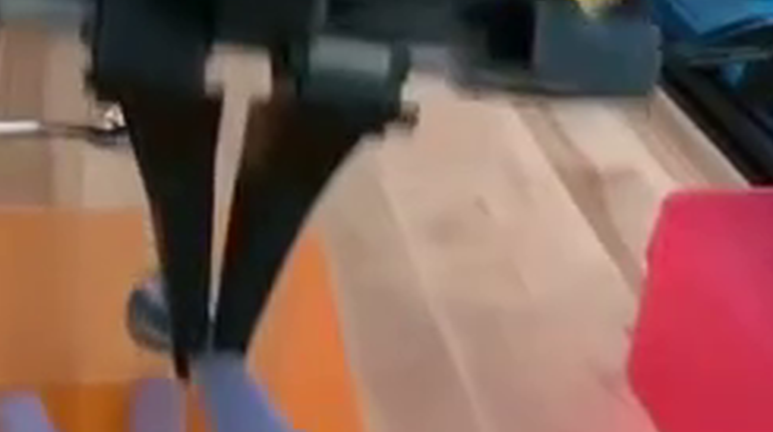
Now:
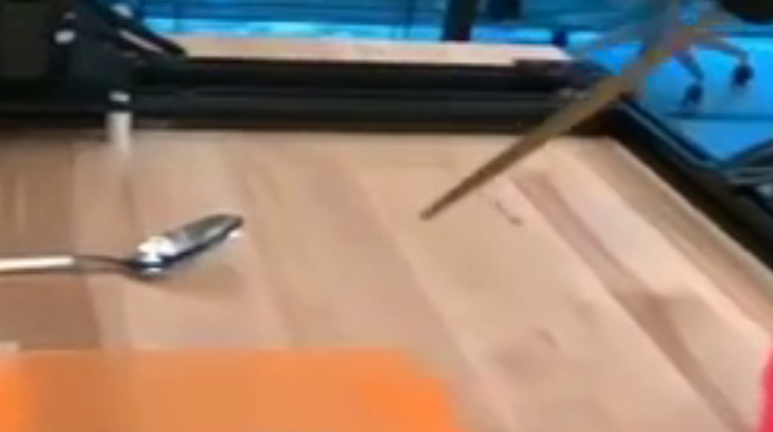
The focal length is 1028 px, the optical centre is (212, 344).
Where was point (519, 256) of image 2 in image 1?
[470, 130]
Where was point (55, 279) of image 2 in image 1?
[21, 143]
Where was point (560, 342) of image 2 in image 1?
[492, 212]
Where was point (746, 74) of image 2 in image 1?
out of view
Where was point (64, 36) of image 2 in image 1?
out of view
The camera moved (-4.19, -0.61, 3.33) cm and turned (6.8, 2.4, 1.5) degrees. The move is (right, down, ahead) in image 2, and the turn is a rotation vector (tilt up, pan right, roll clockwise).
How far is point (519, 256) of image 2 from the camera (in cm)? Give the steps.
Match in image 1: (470, 130)
Lens distortion: small
With the camera's turn undone = (470, 130) rotated by (-6.8, -2.4, -1.5) degrees = (417, 250)
Shift in x = 417 - 519 = -102 px
Pixels from centre = 417 - 212 = 205 px
Depth = (focal length * move right - pixels from centre * move ahead) / shift = (1028 * (-4.19) - 205 * 3.33) / (-102) = (-4307.32 - 682.65) / (-102) = -4989.97 / (-102) = 48.9 cm
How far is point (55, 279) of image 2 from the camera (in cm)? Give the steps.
Match in image 1: (21, 143)
Lens distortion: small
With the camera's turn undone = (21, 143) rotated by (-6.8, -2.4, -1.5) degrees = (-24, 272)
Shift in x = -24 - 55 = -79 px
Pixels from centre = -24 - 212 = -236 px
Depth = (focal length * move right - pixels from centre * move ahead) / shift = (1028 * (-4.19) - (-236) * 3.33) / (-79) = (-4307.32 - (-785.88)) / (-79) = -3521.44 / (-79) = 44.6 cm
